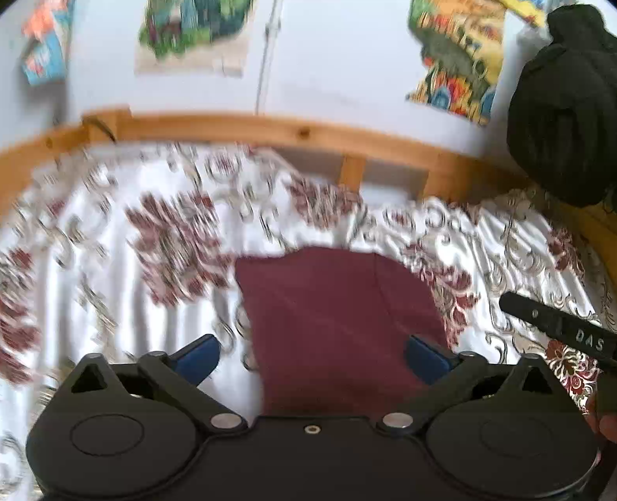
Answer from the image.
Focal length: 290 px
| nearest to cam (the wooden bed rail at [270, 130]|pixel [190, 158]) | Pixel [190, 158] |
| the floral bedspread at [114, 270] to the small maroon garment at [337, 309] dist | 0.259 meters |
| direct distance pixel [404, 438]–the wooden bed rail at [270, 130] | 0.551 meters |
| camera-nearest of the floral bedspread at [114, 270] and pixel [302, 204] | The floral bedspread at [114, 270] |
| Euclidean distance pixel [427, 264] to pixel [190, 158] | 0.413 meters |
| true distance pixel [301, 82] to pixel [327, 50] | 0.092 meters |
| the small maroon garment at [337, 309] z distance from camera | 0.337 meters |
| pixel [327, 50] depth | 0.504 meters |
